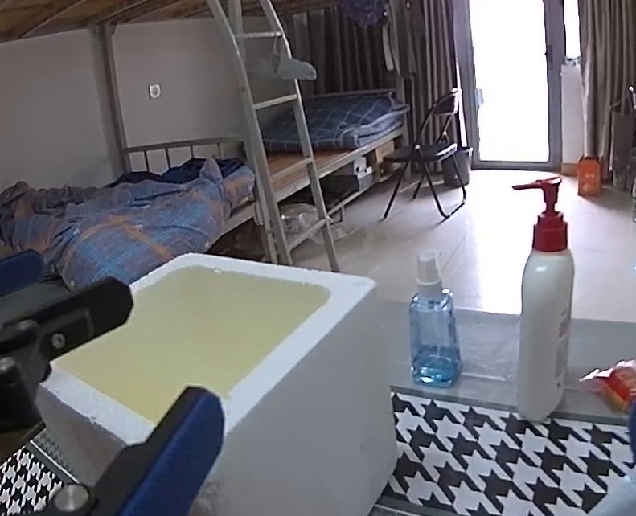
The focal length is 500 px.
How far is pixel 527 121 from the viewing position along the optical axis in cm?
360.5

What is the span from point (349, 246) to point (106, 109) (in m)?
1.612

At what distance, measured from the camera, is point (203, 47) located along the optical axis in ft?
10.177

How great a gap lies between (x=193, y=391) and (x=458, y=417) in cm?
33.7

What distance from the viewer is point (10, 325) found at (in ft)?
0.468

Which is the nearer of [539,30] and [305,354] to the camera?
[305,354]

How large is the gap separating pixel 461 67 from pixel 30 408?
402.9 cm

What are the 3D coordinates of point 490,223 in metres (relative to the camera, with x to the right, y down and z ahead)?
(1.022, -0.209, 2.804)

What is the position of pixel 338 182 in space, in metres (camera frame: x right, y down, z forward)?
(0.130, -0.511, 3.318)

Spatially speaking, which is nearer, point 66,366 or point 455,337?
point 66,366

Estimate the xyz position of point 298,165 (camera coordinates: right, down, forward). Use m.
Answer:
(-0.100, -0.439, 2.355)

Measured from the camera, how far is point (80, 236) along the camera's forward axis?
4.746 feet

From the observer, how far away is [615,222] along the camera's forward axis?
2514 mm

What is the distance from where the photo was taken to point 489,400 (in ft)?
1.333

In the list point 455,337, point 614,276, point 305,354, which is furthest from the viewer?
point 614,276

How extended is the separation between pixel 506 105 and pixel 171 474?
160.24 inches

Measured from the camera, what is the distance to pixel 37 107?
2.142m

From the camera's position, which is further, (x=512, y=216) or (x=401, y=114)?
(x=401, y=114)

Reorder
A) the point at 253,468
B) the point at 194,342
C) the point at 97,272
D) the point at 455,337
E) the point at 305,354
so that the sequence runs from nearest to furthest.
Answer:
the point at 253,468, the point at 305,354, the point at 194,342, the point at 455,337, the point at 97,272

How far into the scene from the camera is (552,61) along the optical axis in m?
3.293

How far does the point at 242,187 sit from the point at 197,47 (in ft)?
5.063

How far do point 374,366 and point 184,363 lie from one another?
0.534 ft

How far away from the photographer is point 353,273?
8.061 feet
